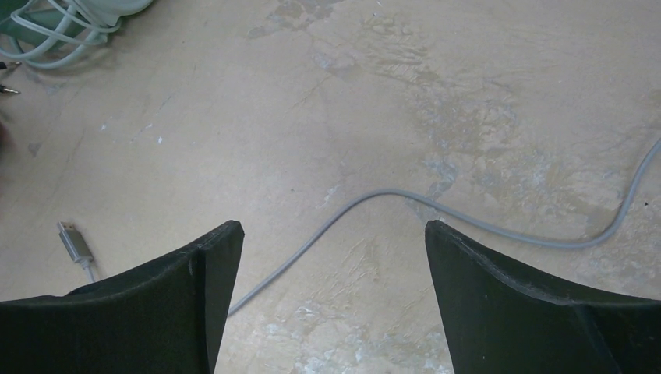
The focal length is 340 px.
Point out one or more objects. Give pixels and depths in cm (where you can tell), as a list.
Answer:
- loose grey cable (374,195)
- metal plug (72,238): 32.8 cm

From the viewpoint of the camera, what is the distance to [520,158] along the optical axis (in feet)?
0.95

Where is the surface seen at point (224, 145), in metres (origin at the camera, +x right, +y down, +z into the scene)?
(-0.111, -0.047, 0.334)

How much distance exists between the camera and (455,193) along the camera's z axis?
11.53 inches

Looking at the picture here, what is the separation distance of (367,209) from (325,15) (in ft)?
0.67

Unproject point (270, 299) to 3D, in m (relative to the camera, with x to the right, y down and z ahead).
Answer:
(-0.059, 0.095, 0.300)

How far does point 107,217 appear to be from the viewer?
0.34m

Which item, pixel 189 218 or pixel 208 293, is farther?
pixel 189 218

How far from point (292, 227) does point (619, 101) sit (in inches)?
11.94

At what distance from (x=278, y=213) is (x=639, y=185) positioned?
30.4 cm

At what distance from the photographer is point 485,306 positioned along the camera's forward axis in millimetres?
91

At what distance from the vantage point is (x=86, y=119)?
14.34 inches

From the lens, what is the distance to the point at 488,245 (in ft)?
0.92

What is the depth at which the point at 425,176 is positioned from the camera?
0.30 meters

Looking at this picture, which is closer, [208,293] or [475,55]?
[208,293]

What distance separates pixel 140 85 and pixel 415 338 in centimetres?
37.3

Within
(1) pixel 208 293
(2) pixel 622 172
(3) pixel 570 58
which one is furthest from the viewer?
(3) pixel 570 58

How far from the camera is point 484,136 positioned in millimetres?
298
